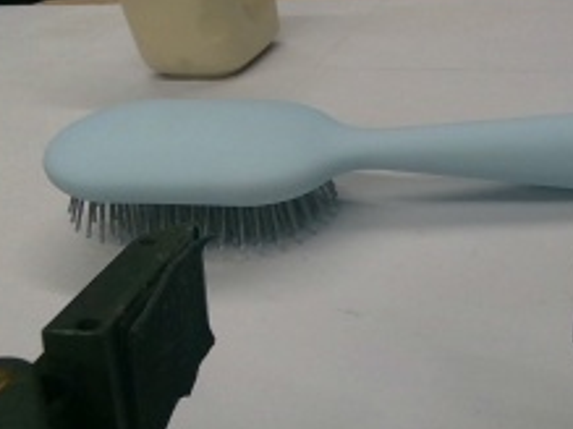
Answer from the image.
If I'm looking through this camera, how far away is pixel (396,252)?

about 20.8 cm

Depth-wise, pixel (82,197) or pixel (92,333): which comes first?

pixel (92,333)

Estimate the camera's range to pixel (231,126).

about 22.5 cm

How much is the distance from pixel (92,333) to pixel (82,197)?

about 16.3 cm

How far from the camera would you say pixel (354,380) is?

about 16.6 cm

Q: distance between pixel (111,333) and pixel (354,380)?

about 11.0 cm

How far into the scene is pixel (490,226), counting from the camera?

about 20.9 cm

How far away from the viewer does pixel (111,333) sit?

about 7.1 cm

